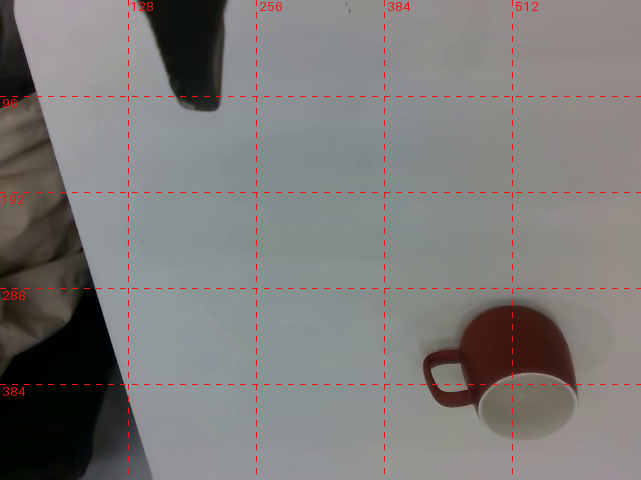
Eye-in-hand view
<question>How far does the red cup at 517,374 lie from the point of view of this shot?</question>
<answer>Roughly 47.0 cm</answer>
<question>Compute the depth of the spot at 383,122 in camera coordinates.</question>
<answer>Roughly 48.0 cm</answer>
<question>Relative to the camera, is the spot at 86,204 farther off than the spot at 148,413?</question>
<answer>No</answer>
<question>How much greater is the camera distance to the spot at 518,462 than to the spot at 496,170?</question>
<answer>Roughly 15.9 cm</answer>
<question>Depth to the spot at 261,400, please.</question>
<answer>Roughly 63.9 cm</answer>
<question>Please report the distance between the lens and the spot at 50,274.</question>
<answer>Roughly 78.0 cm</answer>
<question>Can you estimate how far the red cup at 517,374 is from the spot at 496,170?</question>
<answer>Roughly 16.1 cm</answer>
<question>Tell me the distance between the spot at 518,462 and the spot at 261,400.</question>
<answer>Roughly 27.9 cm</answer>
